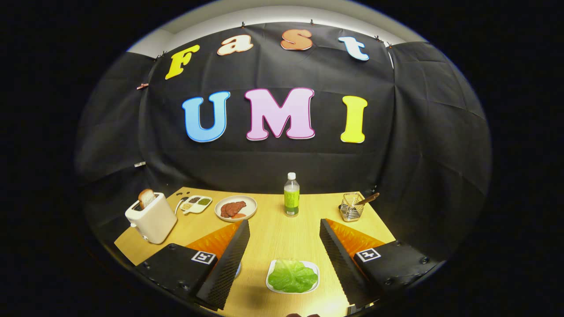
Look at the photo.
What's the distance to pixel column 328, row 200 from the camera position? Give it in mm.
708 mm
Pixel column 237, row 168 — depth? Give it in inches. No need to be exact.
31 in
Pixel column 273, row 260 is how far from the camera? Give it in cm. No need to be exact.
34 cm
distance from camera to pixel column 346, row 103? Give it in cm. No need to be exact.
69 cm
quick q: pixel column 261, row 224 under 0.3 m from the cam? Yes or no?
no
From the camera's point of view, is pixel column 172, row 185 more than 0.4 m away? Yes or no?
yes
